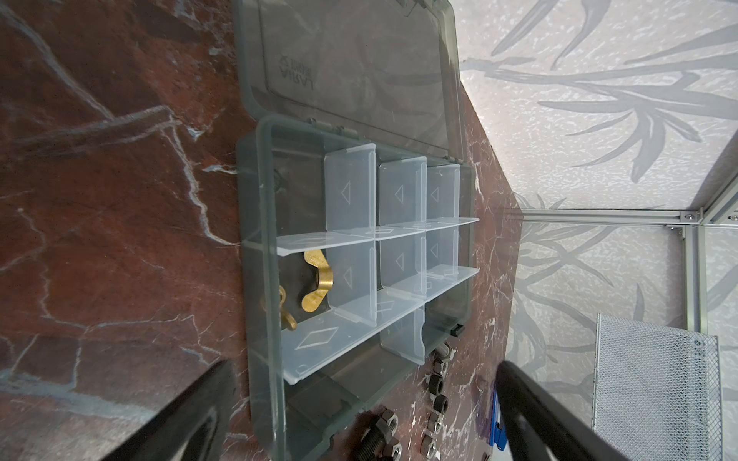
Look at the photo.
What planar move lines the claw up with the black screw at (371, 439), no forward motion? 0 inches right, then 9 inches down.
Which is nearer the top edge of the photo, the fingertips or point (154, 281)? Point (154, 281).
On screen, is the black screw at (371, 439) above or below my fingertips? Below.
